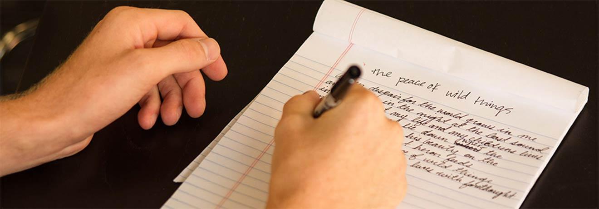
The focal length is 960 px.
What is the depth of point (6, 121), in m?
0.762
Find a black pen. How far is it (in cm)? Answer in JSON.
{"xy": [338, 91], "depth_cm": 67.2}
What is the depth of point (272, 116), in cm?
79.7
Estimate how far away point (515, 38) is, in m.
0.893
